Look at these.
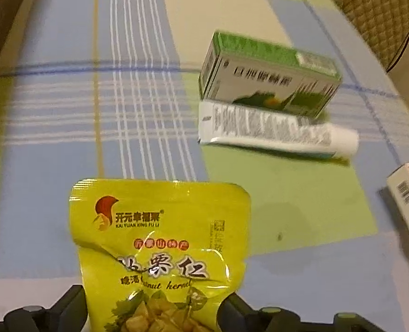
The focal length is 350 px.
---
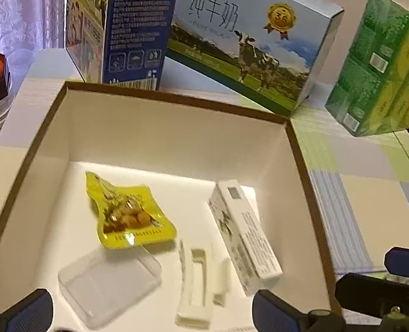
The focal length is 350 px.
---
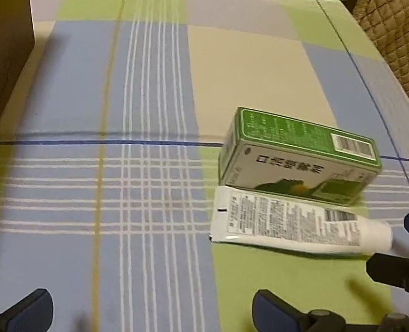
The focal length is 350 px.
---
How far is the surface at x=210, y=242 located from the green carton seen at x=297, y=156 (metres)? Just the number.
0.082
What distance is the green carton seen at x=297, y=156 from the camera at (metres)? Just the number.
0.229
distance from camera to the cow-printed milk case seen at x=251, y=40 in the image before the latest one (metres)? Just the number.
0.546
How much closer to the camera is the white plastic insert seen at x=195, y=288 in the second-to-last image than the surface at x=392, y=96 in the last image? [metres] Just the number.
0.082
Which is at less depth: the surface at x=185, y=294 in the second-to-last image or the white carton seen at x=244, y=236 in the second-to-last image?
surface at x=185, y=294 in the second-to-last image
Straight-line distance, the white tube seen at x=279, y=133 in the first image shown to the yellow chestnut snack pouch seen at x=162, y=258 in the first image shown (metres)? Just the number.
0.175
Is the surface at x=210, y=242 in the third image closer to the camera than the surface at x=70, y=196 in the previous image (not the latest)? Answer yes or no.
yes
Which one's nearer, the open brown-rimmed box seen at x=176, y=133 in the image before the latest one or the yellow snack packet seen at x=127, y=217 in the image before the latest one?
yellow snack packet
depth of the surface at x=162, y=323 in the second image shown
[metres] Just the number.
0.295
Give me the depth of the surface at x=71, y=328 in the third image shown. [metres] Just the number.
0.175
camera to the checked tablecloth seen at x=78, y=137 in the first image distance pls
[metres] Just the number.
0.238
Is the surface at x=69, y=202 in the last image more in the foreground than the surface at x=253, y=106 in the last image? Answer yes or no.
yes
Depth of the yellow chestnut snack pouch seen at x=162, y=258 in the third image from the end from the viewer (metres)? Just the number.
0.139
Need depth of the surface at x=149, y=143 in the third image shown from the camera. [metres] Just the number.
0.266
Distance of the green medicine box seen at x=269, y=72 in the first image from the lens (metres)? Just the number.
0.268
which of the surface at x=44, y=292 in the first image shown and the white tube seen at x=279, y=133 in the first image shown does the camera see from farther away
white tube seen at x=279, y=133 in the first image shown
